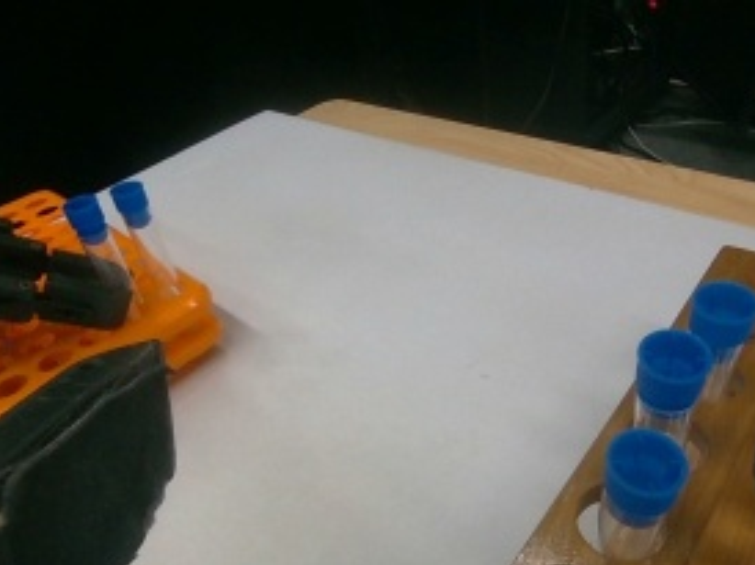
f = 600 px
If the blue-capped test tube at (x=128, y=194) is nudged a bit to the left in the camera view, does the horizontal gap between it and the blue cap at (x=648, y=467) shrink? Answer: no
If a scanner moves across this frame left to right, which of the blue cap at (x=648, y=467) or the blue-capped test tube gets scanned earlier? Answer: the blue-capped test tube
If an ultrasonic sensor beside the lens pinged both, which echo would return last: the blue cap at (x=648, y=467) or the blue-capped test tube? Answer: the blue-capped test tube
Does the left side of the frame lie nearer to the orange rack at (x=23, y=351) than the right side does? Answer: yes
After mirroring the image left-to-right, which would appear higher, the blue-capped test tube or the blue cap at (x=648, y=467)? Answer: the blue-capped test tube
